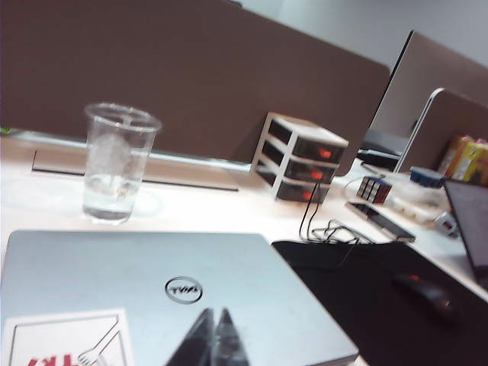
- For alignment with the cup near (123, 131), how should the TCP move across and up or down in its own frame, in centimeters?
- Left 14.7cm, down 6.8cm
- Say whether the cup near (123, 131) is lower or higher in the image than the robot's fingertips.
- Higher
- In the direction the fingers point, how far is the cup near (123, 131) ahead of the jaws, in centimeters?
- 32.9cm
